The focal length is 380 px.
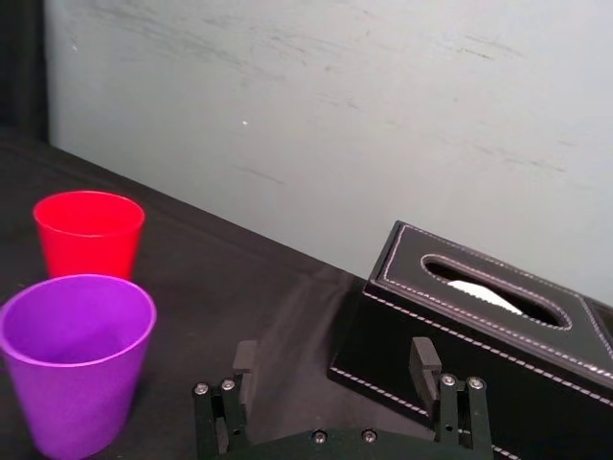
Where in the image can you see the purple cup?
[76,359]

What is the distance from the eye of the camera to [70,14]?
74.0 cm

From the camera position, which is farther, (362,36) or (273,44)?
(273,44)

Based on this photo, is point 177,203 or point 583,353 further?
point 177,203

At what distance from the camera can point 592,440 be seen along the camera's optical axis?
0.243 m

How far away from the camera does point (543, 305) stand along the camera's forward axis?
0.303 metres

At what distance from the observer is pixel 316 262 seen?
433 millimetres

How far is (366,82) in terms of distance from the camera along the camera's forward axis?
627 mm

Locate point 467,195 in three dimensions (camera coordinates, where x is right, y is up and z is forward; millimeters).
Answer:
(270, 69, 643)

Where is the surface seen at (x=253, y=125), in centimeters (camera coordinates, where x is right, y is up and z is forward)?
(-10.7, 21.0, 71.2)

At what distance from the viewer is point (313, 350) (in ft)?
1.029

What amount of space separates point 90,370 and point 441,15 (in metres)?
0.630

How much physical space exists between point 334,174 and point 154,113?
39.4cm

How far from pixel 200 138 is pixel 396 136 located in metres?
0.384

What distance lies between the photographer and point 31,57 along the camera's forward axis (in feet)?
2.376

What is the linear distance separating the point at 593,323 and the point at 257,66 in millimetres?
617

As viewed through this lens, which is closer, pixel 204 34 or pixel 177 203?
pixel 177 203

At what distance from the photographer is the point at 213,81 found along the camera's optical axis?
2.315ft
